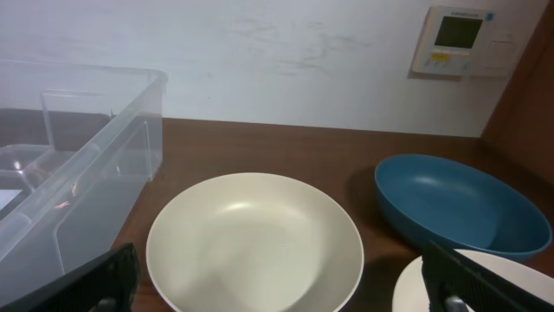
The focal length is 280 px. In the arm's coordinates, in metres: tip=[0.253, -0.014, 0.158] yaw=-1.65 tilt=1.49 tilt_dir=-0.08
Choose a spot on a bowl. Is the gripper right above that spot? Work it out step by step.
Bowl: at (448, 204)
Where the gripper would land: below the image
Error right in the image: about 0.275 m
Error up in the image: about 0.268 m
Image right, in the arm's axes = (cos(yaw), sin(yaw)) = (cos(-1.65), sin(-1.65)) = (-0.079, -0.997)
Image up, in the arm's axes = (-sin(yaw), cos(yaw)) = (0.997, -0.079)
Move = error right * image right + error up * image up = 0.275 * (-0.079, -0.997) + 0.268 * (0.997, -0.079) = (0.245, -0.295) m
New position = tip + move = (0.253, -0.014) + (0.245, -0.295) = (0.498, -0.309) m
Distance to move = sqrt(0.245^2 + (-0.295)^2) = 0.383 m
Lined up (within 0.02 m)? 0.383 >= 0.02, so no
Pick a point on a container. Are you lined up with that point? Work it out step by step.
Container: at (81, 111)
Where the gripper would land: below the image
Error right in the image: about -0.285 m
Error up in the image: about 0.325 m
Image right, in the arm's axes = (cos(yaw), sin(yaw)) = (cos(-1.65), sin(-1.65)) = (-0.079, -0.997)
Image up, in the arm's axes = (-sin(yaw), cos(yaw)) = (0.997, -0.079)
Move = error right * image right + error up * image up = -0.285 * (-0.079, -0.997) + 0.325 * (0.997, -0.079) = (0.347, 0.258) m
New position = tip + move = (0.253, -0.014) + (0.347, 0.258) = (0.600, 0.244) m
Distance to move = sqrt(0.347^2 + 0.258^2) = 0.432 m
Lined up (within 0.02 m)? 0.432 >= 0.02, so no
